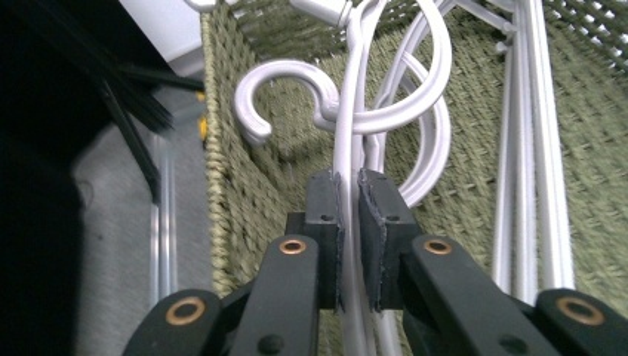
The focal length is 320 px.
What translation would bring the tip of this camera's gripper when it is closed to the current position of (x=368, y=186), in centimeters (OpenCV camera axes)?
(0.6, -0.5, -2.1)

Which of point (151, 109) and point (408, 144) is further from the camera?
point (151, 109)

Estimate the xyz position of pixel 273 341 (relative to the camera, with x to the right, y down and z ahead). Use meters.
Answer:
(-0.006, 0.025, 0.049)

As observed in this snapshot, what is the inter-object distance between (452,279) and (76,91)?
4.412 feet

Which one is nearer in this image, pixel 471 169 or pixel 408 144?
pixel 471 169

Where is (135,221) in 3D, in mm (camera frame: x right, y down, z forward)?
(-627, 154, 1119)

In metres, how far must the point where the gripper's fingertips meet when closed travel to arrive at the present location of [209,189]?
0.06

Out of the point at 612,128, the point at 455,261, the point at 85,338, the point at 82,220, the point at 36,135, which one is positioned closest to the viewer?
the point at 455,261

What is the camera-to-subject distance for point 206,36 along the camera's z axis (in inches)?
7.39

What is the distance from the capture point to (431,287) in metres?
0.06

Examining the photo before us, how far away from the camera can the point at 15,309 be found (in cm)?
84.0

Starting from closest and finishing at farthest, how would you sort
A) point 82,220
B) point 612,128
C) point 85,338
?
point 612,128 → point 85,338 → point 82,220

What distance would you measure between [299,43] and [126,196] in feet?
3.74

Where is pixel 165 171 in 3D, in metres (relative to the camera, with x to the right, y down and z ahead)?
(-0.558, -0.024, 1.197)

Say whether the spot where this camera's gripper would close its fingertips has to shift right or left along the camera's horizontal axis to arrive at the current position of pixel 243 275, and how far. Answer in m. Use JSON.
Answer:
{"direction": "left", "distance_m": 0.037}

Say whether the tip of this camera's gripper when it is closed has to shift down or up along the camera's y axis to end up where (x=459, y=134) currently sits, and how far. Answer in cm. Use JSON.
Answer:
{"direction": "up", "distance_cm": 4.0}

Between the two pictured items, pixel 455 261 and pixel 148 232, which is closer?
pixel 455 261

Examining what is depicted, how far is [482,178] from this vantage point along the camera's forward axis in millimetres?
218

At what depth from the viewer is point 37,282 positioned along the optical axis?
0.92 meters

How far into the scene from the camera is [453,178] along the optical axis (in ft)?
0.73

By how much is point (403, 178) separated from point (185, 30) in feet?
4.42

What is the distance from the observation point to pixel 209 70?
17.2 centimetres

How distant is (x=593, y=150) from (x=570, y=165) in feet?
0.06

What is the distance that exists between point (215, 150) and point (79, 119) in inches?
51.15

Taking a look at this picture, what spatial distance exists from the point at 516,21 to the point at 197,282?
0.96m

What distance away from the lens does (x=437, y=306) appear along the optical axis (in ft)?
0.19

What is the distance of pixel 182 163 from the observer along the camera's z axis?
46.93 inches
